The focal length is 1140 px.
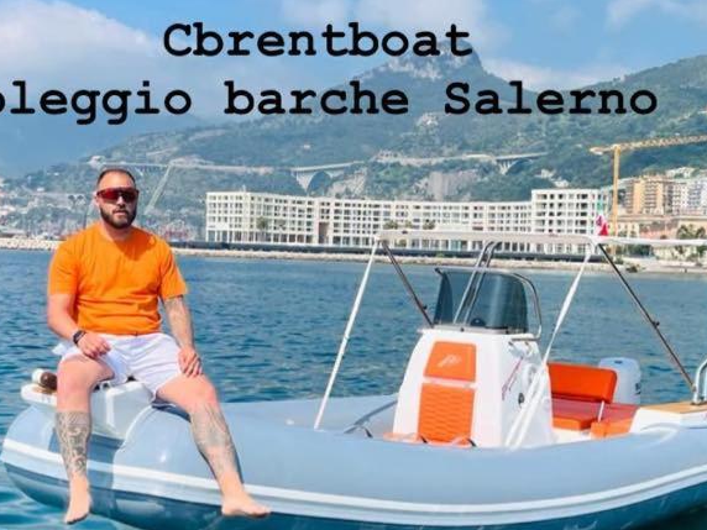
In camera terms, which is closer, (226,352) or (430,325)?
(430,325)

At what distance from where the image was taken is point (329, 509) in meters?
6.34

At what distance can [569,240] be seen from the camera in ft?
31.7

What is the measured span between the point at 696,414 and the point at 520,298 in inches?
83.3

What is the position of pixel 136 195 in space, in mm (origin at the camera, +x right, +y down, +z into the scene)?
(-1186, -378, 6200)

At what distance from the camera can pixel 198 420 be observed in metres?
5.89

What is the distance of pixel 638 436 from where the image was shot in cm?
901

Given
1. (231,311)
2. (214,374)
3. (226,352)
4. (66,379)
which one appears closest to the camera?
(66,379)

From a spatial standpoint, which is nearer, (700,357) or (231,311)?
(700,357)

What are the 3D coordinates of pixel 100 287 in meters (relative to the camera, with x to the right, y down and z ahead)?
(-1.35, 0.12, 6.04)

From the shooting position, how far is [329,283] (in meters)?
80.0

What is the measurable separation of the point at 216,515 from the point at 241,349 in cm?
1811

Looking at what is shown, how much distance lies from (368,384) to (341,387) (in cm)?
60

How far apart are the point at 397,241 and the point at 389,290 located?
58.8 metres

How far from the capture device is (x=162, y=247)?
247 inches

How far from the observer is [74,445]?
5770mm

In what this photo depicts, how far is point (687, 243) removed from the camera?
34.2 feet

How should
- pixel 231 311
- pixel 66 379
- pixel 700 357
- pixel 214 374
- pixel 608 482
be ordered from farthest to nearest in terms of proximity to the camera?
1. pixel 231 311
2. pixel 700 357
3. pixel 214 374
4. pixel 608 482
5. pixel 66 379

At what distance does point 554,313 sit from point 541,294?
21.7 m

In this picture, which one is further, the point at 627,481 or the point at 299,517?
the point at 627,481

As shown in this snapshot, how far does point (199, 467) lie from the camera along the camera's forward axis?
594 centimetres

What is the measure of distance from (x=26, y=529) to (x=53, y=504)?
2.10 metres

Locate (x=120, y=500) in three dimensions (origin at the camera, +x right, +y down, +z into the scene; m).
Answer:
(-1.25, 1.26, 6.00)
